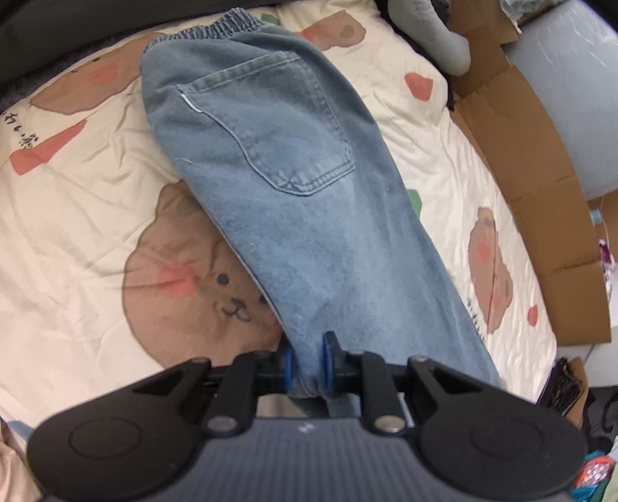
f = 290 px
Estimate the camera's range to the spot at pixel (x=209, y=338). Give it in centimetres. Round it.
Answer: 23 centimetres
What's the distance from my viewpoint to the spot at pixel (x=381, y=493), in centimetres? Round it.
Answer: 4 centimetres
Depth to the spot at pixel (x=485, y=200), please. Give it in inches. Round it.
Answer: 19 inches
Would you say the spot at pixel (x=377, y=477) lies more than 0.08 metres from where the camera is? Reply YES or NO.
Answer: NO
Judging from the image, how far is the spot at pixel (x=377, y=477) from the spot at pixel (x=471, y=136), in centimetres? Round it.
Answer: 76 centimetres
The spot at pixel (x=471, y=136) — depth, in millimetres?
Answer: 574 millimetres
